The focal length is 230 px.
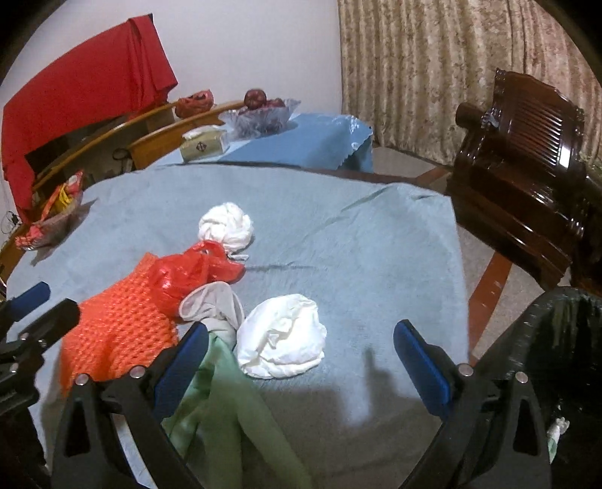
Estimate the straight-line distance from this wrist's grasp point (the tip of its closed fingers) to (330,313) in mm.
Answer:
48

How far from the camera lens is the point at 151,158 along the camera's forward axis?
983 millimetres

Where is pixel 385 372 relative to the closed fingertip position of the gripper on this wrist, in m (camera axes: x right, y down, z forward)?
(0.054, 0.039, 0.002)

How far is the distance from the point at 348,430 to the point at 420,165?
6.377 feet

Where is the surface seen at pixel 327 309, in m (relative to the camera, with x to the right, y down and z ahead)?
(0.020, 0.041, 0.175)

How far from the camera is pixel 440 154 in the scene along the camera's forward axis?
158.4 centimetres

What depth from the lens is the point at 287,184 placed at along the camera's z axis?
0.334 meters

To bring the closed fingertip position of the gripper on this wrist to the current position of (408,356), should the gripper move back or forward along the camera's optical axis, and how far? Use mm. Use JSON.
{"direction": "back", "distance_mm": 38}

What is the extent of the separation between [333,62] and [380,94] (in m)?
0.599

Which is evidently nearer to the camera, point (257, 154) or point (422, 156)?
point (257, 154)

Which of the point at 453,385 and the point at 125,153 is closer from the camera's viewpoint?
the point at 453,385

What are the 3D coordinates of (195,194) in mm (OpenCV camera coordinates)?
(-181, -107, 357)

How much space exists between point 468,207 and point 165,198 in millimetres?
1207

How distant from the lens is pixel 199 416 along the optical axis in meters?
0.109

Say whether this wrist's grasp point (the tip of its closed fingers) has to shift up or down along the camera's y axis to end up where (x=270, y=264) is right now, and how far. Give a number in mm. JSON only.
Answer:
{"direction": "up", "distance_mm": 29}

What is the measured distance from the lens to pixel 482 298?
68.4cm

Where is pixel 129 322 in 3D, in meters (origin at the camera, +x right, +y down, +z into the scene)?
(-0.140, 0.053, 0.145)

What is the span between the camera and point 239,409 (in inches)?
4.27

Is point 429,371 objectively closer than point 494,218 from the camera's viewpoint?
Yes

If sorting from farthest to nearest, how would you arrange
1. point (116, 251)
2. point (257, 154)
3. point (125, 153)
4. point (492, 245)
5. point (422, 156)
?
point (422, 156) → point (125, 153) → point (492, 245) → point (257, 154) → point (116, 251)

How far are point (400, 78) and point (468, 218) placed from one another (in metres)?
1.446

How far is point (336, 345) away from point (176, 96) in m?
1.754

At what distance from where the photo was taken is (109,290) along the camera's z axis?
0.164 metres

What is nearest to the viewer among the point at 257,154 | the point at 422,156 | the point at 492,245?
the point at 257,154

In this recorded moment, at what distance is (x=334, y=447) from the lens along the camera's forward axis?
0.100m

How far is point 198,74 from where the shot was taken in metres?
1.128

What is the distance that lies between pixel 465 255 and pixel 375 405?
1016mm
